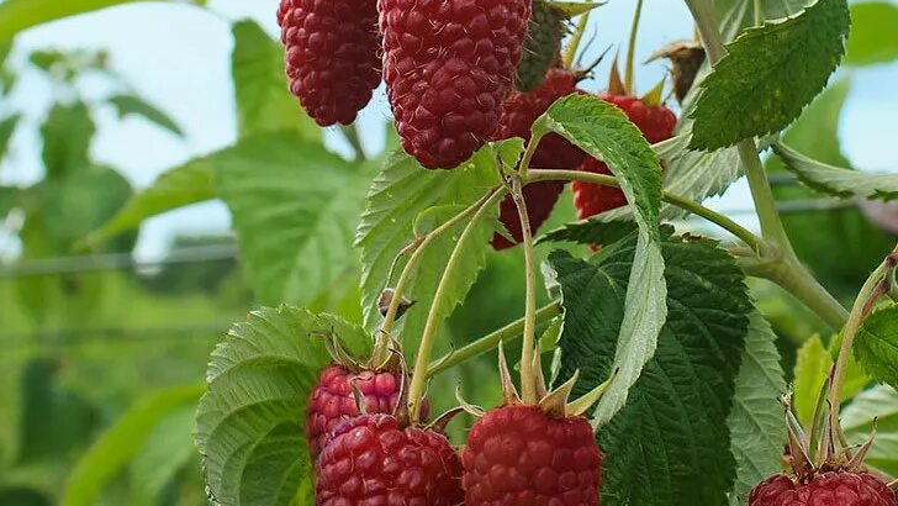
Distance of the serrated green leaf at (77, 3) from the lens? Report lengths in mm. 594
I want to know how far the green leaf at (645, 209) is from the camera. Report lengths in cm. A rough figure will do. 34
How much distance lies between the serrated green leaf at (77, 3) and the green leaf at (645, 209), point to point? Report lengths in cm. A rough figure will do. 28
